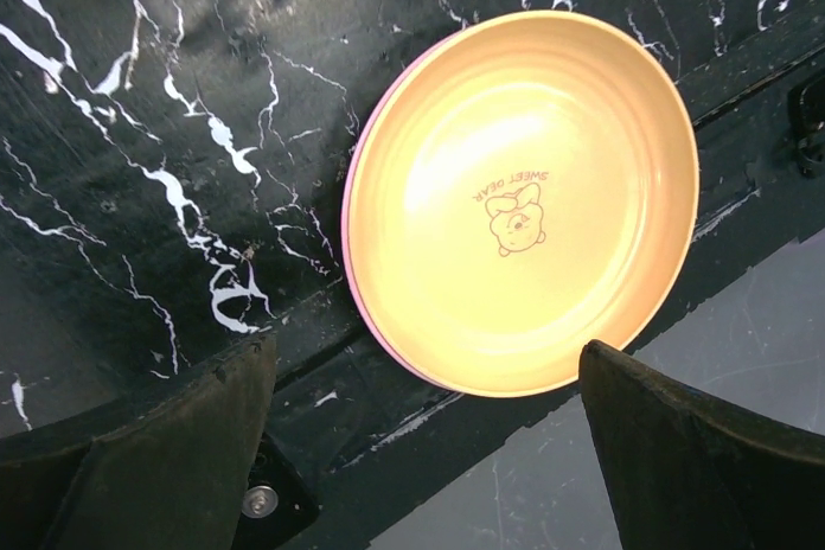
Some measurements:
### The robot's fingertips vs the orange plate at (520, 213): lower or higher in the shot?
Lower

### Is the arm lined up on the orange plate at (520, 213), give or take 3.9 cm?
No

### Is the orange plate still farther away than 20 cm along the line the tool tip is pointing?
No

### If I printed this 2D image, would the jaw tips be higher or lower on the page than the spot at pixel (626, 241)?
Lower

